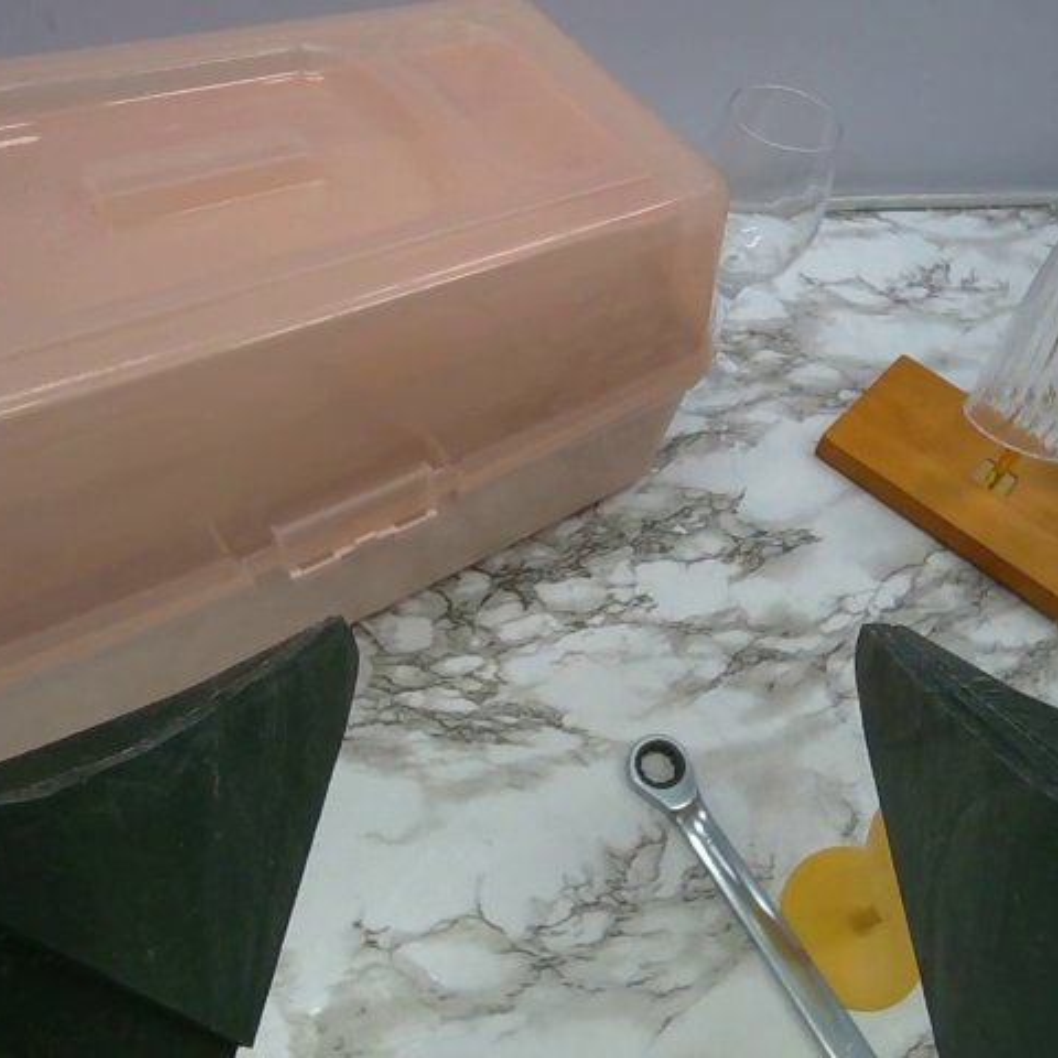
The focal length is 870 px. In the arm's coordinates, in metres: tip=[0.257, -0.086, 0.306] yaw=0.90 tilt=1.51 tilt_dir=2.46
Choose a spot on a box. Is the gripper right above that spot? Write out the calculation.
Box: pixel (320, 307)
Spot straight below the gripper: (508, 968)
Gap right in the picture ≈ -0.094 m
Gap up in the picture ≈ 0.170 m
Picture right, in the arm's axes = (cos(yaw), sin(yaw)) = (cos(0.90), sin(0.90)) = (0.622, 0.783)
Picture up, in the arm's axes = (-sin(yaw), cos(yaw)) = (-0.783, 0.622)
Move = gap right * picture right + gap up * picture up = -0.094 * (0.622, 0.783) + 0.170 * (-0.783, 0.622) = (-0.192, 0.032) m
Goal = tip + move = (0.257, -0.086) + (-0.192, 0.032) = (0.065, -0.054) m
Distance to move = sqrt((-0.192)^2 + 0.032^2) = 0.195 m
Lined up (within 0.02 m)? 0.195 >= 0.02, so no
